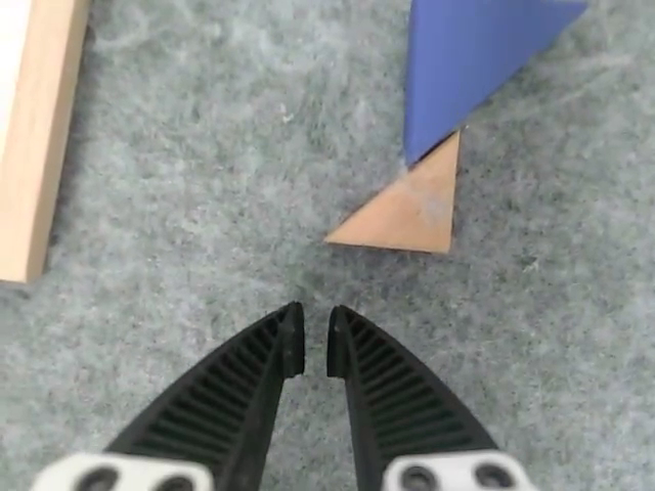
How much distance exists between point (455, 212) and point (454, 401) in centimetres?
6.4

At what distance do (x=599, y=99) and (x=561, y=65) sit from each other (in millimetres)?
16

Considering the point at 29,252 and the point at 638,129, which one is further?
the point at 638,129

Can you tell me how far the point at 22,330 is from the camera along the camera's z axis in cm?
12.7

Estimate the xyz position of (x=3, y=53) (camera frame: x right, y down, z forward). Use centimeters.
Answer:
(-8.8, -5.1, 12.0)

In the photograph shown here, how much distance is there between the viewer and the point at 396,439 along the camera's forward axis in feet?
0.273

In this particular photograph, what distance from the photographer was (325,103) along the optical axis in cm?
13.3

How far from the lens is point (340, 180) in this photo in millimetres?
135

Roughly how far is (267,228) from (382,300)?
0.040 m

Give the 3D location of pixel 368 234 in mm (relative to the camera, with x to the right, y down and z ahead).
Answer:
(9, -3, 128)

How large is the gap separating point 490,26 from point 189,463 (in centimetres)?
12.7

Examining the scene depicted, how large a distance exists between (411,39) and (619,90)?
0.068 metres

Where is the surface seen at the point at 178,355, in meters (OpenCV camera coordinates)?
(-0.046, 0.032, 0.133)

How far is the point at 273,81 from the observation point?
0.130 metres

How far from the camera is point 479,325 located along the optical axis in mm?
143

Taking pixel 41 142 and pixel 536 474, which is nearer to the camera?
pixel 41 142

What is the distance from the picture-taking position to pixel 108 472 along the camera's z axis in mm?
71

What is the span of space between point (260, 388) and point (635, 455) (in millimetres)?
135

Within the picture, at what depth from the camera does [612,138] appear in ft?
0.470

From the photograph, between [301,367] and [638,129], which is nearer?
[301,367]

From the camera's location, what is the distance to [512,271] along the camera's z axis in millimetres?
143
